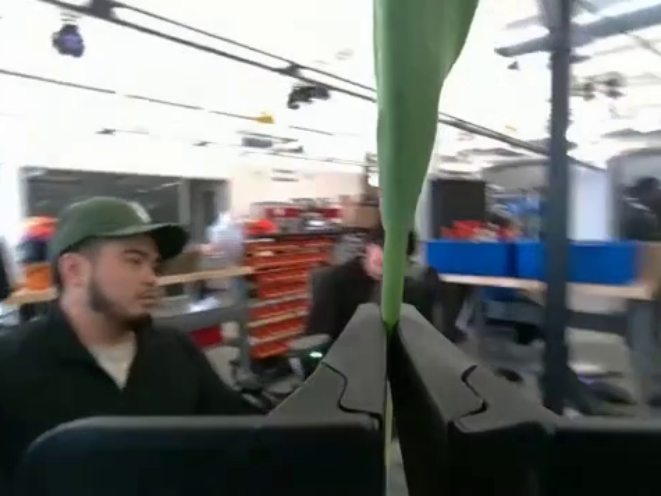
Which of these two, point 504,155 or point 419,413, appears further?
point 504,155

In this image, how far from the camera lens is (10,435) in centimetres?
64.3

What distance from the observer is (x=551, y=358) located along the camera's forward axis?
75.3 cm

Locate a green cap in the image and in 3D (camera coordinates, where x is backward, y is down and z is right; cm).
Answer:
(105, 220), at (-72.1, -4.3, -35.7)

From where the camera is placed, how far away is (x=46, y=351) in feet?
2.29

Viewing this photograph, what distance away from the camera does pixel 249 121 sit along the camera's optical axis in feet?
12.59

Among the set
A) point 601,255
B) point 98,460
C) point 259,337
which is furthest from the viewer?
point 259,337

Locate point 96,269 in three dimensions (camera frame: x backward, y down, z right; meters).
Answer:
(-0.717, 0.034, -0.368)

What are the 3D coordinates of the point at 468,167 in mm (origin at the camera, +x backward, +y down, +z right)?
(-4296, -771, 1333)

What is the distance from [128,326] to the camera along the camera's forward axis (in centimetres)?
77.1

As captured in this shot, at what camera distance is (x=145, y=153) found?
138.25 inches

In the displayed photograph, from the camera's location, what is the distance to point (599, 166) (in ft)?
13.41

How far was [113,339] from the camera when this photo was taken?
758 mm

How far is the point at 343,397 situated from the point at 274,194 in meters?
4.02

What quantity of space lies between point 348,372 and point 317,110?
4046 mm

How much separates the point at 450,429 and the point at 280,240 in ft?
10.95

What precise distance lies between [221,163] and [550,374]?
3.45m

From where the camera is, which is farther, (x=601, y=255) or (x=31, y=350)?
(x=601, y=255)
